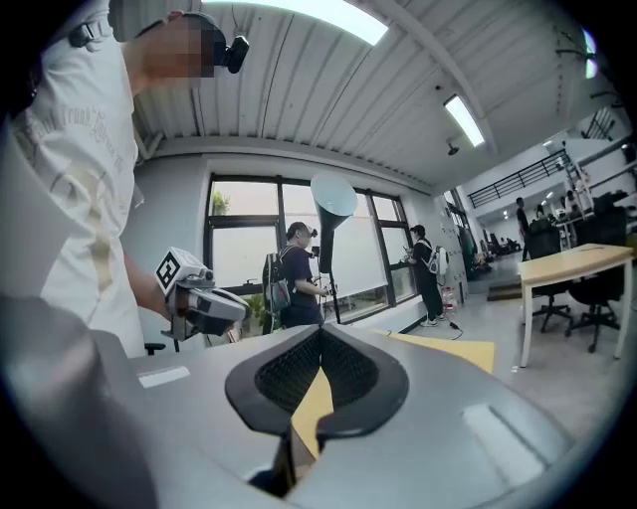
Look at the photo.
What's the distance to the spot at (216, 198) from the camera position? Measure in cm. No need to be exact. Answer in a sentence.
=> The distance between the lens and the spot at (216, 198) is 170 cm.
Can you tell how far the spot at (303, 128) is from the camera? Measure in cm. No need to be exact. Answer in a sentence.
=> Looking through the camera, the spot at (303, 128) is about 163 cm away.
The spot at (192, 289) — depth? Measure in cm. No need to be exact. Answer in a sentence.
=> The distance from the camera to the spot at (192, 289) is 20 cm.
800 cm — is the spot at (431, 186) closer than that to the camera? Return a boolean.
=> True
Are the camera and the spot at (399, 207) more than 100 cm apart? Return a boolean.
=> True
